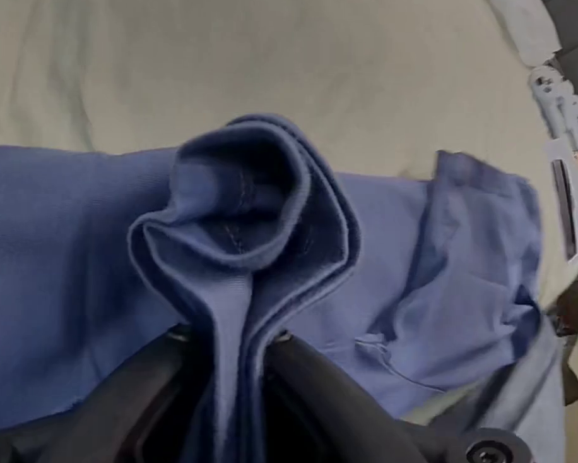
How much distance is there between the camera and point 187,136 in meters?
0.15

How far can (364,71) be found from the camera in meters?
0.23

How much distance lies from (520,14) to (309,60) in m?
0.57

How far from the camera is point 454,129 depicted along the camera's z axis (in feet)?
0.97

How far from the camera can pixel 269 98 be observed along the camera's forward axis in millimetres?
183

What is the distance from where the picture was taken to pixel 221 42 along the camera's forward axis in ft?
0.56

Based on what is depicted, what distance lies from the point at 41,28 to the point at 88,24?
0.92 inches

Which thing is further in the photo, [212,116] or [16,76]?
[212,116]

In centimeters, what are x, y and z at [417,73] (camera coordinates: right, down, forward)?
(11.6, -13.0, 27.9)

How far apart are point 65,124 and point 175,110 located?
5.0 centimetres

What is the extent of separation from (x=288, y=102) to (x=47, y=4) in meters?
0.14

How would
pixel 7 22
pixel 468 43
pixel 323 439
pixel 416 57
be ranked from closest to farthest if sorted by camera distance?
pixel 323 439 < pixel 7 22 < pixel 416 57 < pixel 468 43

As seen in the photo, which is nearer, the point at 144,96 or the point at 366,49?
the point at 144,96

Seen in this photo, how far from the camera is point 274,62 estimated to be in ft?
0.62

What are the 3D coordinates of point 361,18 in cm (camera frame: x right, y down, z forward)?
(6.4, -16.6, 24.9)

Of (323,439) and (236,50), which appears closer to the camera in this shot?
(323,439)

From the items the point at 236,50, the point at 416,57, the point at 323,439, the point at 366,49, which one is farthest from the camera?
the point at 416,57

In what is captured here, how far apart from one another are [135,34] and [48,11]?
0.05 m

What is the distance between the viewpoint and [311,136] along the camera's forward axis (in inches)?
7.69

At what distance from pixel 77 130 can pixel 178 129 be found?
46mm

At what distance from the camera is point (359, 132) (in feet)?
0.72

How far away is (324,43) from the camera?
217mm

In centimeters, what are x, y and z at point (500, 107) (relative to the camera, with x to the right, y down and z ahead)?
(27.5, -14.0, 39.0)
